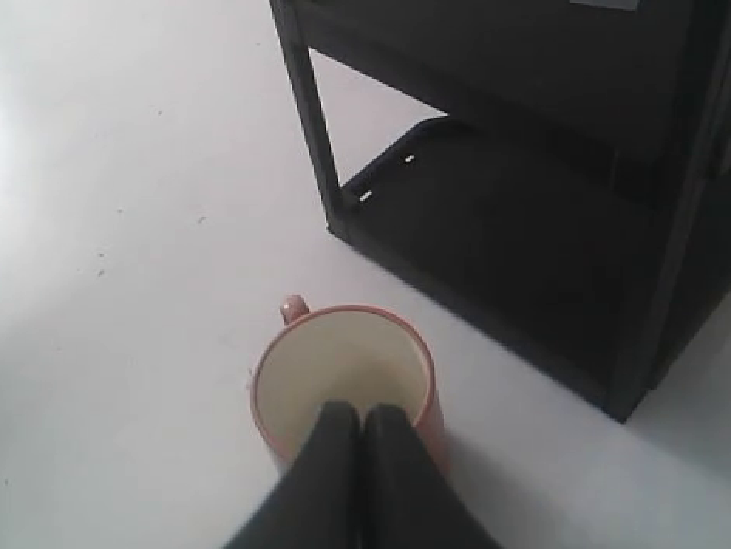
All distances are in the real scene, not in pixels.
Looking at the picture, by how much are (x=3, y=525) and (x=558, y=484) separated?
0.965 feet

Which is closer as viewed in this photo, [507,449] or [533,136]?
[533,136]

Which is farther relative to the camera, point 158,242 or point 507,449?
point 158,242

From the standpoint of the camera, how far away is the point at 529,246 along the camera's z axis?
18.02 inches

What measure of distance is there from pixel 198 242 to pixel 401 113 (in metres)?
0.182

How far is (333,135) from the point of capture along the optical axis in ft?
1.896

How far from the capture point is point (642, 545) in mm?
356

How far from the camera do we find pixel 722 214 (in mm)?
445

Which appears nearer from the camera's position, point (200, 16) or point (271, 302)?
point (271, 302)

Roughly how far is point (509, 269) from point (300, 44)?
0.588 ft

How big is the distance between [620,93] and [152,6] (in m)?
0.587

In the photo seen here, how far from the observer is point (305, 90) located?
1.324 ft

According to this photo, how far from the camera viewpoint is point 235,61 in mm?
662

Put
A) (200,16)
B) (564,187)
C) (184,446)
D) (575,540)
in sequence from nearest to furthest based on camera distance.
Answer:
1. (575,540)
2. (184,446)
3. (564,187)
4. (200,16)

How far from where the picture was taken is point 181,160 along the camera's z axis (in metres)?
0.590

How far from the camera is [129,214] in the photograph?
56.1cm

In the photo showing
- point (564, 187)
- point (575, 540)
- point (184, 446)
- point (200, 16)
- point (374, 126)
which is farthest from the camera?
point (200, 16)

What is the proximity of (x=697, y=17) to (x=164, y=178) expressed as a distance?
0.437m

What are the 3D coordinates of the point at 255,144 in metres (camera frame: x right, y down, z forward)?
(-0.085, -0.101, 0.587)

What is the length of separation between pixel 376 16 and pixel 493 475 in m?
0.230

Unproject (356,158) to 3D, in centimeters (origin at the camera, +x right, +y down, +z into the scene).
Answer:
(-0.7, -8.5, 55.7)

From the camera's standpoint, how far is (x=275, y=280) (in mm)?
495

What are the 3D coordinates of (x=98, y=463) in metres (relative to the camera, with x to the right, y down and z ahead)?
(-0.150, 0.106, 0.431)
